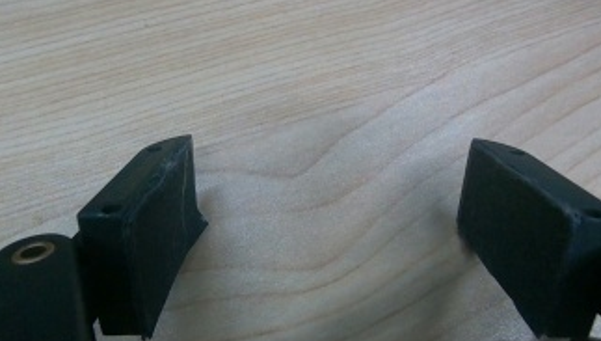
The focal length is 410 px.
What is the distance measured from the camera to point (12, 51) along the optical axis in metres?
0.128

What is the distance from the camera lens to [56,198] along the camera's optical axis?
0.107 m

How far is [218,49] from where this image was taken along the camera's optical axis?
0.425 ft

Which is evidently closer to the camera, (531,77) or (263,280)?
(263,280)

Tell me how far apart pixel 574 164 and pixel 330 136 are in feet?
0.224

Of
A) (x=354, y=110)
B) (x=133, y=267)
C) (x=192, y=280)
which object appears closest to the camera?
(x=133, y=267)

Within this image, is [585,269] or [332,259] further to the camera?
[332,259]

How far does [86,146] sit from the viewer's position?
0.114 meters

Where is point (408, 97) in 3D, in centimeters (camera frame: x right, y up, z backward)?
(3.3, 2.2, -12.3)

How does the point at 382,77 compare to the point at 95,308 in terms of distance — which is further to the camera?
the point at 382,77

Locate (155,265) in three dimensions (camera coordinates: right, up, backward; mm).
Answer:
(-25, -16, -70)

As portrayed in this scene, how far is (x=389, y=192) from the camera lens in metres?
0.109

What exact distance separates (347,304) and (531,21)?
0.114 m

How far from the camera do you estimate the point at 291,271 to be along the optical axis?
0.327 ft

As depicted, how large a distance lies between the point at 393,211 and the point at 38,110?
108 millimetres

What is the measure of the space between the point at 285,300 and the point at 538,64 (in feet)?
0.354

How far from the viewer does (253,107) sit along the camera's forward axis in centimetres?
12.0

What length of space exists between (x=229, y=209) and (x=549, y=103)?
10.0 centimetres

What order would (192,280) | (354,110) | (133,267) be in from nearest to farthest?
(133,267) → (192,280) → (354,110)

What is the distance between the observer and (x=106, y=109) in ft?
0.390

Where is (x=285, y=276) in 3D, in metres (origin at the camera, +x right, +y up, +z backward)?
(-0.004, -0.026, -0.099)

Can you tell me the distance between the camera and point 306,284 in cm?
9.8
